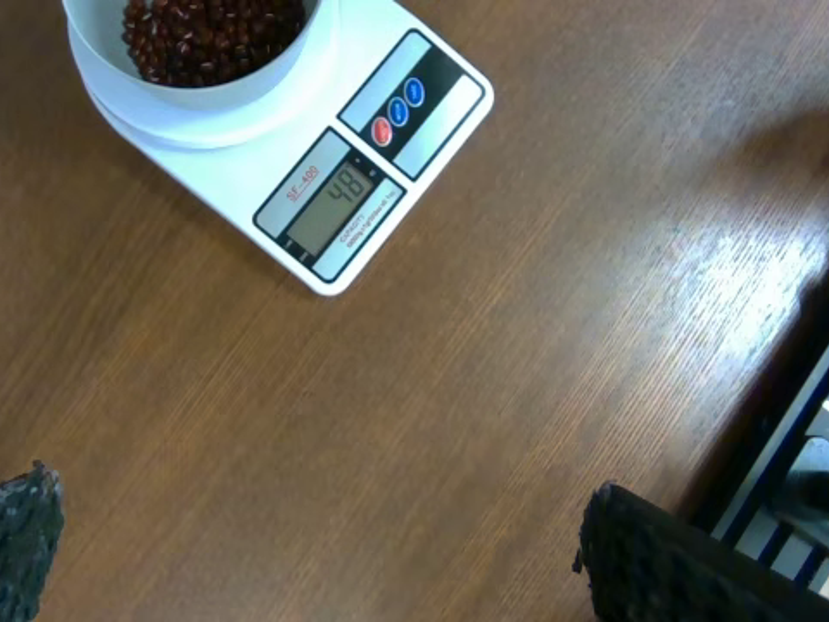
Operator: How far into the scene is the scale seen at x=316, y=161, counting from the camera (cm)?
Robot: ~30.3 cm
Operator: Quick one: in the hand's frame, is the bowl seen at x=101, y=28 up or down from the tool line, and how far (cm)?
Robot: up: 7.7 cm
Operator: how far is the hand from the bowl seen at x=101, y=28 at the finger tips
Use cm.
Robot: ~26.2 cm
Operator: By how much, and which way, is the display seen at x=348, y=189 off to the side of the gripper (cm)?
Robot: right: 0.9 cm
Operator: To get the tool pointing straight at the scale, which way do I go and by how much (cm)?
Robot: left: 0.8 cm, up: 1.2 cm
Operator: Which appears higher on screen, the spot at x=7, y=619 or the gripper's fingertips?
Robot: the gripper's fingertips
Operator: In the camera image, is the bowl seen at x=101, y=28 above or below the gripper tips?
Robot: above
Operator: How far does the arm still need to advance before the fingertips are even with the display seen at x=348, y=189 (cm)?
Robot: ~23.2 cm
